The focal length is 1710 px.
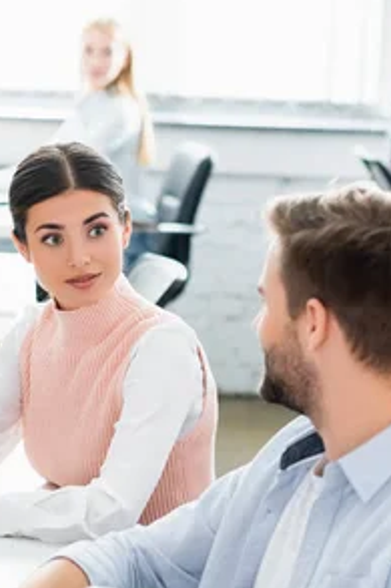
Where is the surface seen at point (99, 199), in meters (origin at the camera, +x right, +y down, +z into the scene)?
(-0.14, -0.14, 2.53)

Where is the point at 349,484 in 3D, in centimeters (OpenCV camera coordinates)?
(15, 19, 171)

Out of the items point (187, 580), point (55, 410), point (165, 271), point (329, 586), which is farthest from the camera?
point (165, 271)

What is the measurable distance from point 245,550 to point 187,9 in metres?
4.32

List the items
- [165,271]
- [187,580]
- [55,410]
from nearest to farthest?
[187,580] → [55,410] → [165,271]

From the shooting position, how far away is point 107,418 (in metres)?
2.41

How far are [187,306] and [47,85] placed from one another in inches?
36.5

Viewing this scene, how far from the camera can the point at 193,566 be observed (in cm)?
200

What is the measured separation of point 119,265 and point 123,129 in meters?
3.04

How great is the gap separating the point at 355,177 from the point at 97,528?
160 inches

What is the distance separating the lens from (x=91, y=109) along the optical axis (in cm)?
558

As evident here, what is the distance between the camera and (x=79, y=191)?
2520 millimetres

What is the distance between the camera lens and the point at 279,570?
1809 millimetres

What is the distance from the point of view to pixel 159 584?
2.01 m

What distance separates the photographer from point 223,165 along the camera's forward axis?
601cm

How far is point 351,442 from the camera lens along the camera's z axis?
5.67ft

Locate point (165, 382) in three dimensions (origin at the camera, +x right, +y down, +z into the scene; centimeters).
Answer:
(-4, 12, 235)

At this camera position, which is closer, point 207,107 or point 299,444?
point 299,444

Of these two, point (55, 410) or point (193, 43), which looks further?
point (193, 43)

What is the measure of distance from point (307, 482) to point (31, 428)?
779 mm

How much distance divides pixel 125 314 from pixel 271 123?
3629mm

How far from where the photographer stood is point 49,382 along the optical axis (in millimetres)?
2499

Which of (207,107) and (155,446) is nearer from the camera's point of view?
(155,446)
